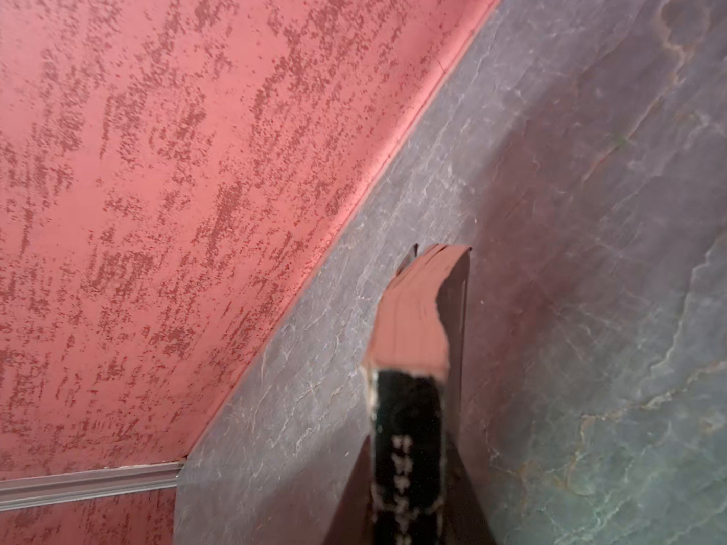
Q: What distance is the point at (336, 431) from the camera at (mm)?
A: Approximately 359 millimetres.
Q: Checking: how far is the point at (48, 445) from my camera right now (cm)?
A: Approximately 64 centimetres.
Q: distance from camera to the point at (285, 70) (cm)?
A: Approximately 32 centimetres.
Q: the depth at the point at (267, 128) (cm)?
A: Approximately 36 centimetres.
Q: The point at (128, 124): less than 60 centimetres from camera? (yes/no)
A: Yes.
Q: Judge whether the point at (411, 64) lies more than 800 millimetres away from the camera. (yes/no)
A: No.
